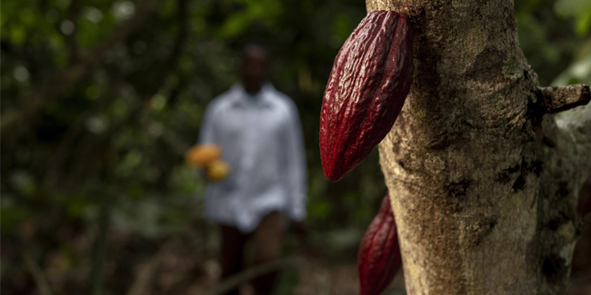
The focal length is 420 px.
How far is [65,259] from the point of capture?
275 centimetres

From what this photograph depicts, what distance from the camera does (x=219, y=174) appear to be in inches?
80.7

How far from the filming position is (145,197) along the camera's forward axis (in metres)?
2.64

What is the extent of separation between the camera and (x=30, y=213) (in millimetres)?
2020

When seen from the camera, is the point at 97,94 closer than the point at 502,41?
No

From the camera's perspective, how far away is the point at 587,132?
0.44 meters

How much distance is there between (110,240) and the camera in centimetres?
337

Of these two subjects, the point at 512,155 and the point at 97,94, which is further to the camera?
the point at 97,94

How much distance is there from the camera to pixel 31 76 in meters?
2.68

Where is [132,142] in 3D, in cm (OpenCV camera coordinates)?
(-132, -4, 343)

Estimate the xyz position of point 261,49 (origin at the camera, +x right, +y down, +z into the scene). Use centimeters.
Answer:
(-17, -50, 215)

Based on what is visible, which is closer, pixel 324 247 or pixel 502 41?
pixel 502 41

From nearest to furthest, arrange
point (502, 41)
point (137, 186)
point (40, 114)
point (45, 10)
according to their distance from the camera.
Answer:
point (502, 41) → point (45, 10) → point (40, 114) → point (137, 186)

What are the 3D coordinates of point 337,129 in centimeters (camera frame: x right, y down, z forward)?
(3, -1, 30)

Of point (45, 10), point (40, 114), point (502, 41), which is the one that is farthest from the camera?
point (40, 114)

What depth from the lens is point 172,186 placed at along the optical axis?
390cm

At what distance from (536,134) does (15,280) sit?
9.79ft

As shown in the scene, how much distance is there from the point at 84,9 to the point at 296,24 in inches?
48.3

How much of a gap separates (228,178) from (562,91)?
1922 millimetres

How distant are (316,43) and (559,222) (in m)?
2.22

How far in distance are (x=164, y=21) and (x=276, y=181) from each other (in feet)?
4.48

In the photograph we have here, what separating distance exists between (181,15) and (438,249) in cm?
247

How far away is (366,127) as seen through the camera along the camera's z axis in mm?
291
